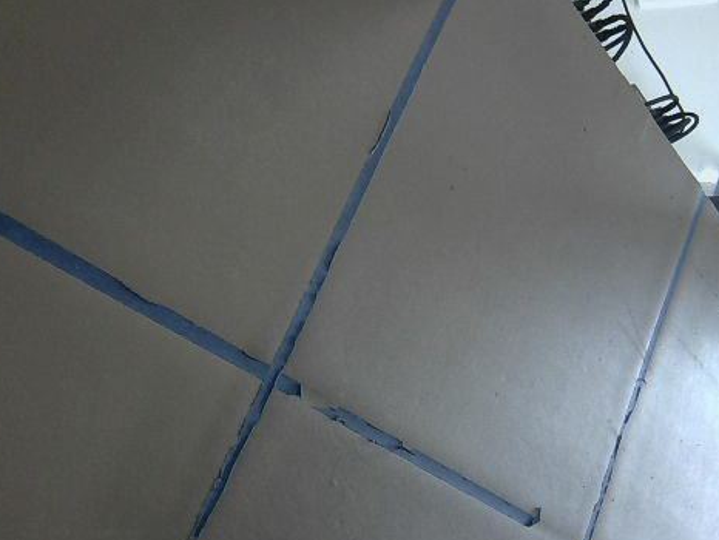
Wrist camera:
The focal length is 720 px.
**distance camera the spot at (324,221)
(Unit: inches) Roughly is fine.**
18

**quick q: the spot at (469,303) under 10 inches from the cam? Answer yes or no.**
No.

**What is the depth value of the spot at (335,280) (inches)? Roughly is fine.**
18

